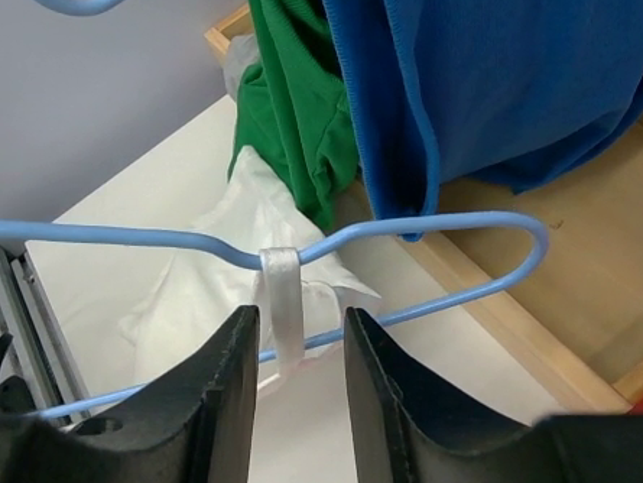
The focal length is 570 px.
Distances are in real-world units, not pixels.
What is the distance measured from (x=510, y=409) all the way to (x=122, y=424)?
1.211ft

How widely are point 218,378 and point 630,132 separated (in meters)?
0.485

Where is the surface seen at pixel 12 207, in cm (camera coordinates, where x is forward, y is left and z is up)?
(65.3, 36.4, 4.0)

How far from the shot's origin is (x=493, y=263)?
0.449m

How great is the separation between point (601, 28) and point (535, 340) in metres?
0.192

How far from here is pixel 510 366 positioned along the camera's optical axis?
41.0 centimetres

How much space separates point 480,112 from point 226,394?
0.236 metres

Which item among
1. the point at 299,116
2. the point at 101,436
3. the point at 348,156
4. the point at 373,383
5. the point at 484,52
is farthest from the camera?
the point at 348,156

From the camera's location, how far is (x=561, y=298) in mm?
419

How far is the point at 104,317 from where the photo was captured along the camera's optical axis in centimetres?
53.8

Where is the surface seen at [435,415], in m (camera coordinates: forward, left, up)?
(0.078, -0.016, -0.024)

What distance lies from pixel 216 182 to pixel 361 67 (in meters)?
0.408

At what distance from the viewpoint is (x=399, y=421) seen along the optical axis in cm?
7.7

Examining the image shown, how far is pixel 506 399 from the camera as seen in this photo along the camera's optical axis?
39.9 centimetres

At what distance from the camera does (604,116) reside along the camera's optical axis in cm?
34.0

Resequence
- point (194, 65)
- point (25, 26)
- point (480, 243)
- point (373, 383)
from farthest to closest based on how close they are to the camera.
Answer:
point (194, 65) → point (25, 26) → point (480, 243) → point (373, 383)

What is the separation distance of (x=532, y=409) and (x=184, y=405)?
36.1 cm

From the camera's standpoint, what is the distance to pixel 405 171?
0.263 m

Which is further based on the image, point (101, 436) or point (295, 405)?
point (295, 405)

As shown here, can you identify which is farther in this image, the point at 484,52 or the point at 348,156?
the point at 348,156

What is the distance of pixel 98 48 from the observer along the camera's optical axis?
600mm

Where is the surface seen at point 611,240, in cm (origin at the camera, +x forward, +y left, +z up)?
(43.2, -22.0, 0.1)

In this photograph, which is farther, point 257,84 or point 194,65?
point 194,65
